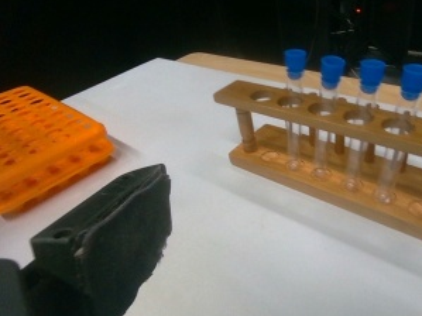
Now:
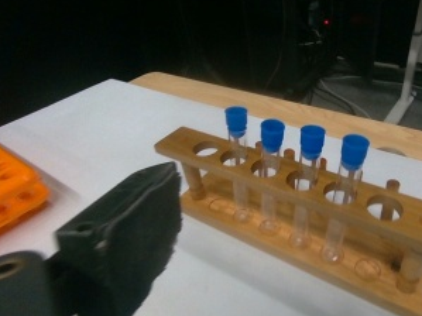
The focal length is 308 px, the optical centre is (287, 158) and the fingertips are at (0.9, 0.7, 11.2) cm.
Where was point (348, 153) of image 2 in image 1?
[409, 80]
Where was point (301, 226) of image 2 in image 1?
[353, 173]
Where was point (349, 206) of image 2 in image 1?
[407, 136]
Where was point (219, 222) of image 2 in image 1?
[271, 171]
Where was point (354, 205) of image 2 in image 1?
[413, 134]
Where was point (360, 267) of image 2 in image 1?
[413, 207]
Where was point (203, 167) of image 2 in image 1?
[261, 111]
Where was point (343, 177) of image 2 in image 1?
[400, 114]
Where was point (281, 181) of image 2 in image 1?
[339, 118]
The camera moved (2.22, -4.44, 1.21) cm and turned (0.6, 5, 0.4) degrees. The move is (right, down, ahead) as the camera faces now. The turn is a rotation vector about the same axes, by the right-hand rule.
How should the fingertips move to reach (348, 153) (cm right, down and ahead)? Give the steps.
Match in image 1: (409, 80)
Lens distortion: small
Without the rotation = (409, 80) rotated by (-0.6, -5, -0.4) degrees = (378, 85)
Shift in y = 85 - 153 = -68 px
Pixels from centre = 85 - 158 = -73 px
Depth = (focal length * move down - pixels from centre * move ahead) / shift = (308 * (-4.44) - (-73) * 1.21) / (-68) = (-1367.52 - (-88.33)) / (-68) = -1279.19 / (-68) = 18.8 cm
Right of the camera = (x - centre x) * depth / focal length = (348 - 287) * 18.8 / 308 = 3.7 cm
Down from the camera = (y - centre y) * depth / focal length = (153 - 158) * 18.8 / 308 = -0.3 cm
From the fingertips = (right, down, depth) - fingertips = (3.7, -0.3, 18.8) - (0.9, 0.7, 11.2) = (2.8, -1.0, 7.6) cm
If I closed now, would that point be between the fingertips? no
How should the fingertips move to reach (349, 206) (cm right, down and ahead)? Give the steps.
Match in image 1: (407, 136)
Lens distortion: small
Without the rotation = (407, 136) rotated by (-0.6, -5, -0.4) degrees = (377, 139)
Shift in y = 139 - 206 = -67 px
Pixels from centre = 139 - 158 = -19 px
Depth = (focal length * move down - pixels from centre * move ahead) / shift = (308 * (-4.44) - (-19) * 1.21) / (-67) = (-1367.52 - (-22.99)) / (-67) = -1344.53 / (-67) = 20.1 cm
Right of the camera = (x - centre x) * depth / focal length = (349 - 287) * 20.1 / 308 = 4.0 cm
Down from the camera = (y - centre y) * depth / focal length = (206 - 158) * 20.1 / 308 = 3.1 cm
From the fingertips = (right, down, depth) - fingertips = (4.0, 3.1, 20.1) - (0.9, 0.7, 11.2) = (3.1, 2.4, 8.9) cm
If I closed now, would that point be between the fingertips? no
